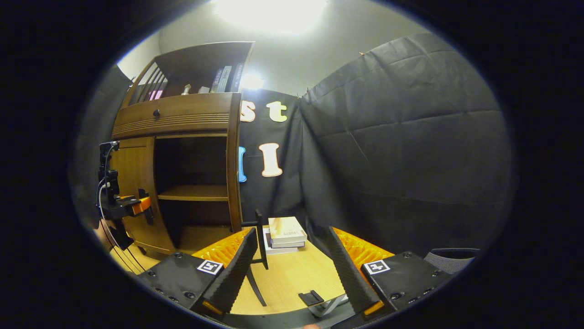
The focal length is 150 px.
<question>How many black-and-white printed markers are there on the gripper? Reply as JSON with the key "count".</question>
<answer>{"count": 2}</answer>
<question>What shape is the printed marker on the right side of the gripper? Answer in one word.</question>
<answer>Square</answer>
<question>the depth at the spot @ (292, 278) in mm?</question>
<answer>415mm</answer>
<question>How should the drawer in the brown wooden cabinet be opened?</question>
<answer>Grip its small knob and pull it straight out gently.</answer>
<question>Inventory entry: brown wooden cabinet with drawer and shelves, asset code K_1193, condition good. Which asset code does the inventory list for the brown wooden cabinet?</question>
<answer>The cabinet's asset code is K_1193.</answer>
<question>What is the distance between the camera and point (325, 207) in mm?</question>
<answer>1007mm</answer>
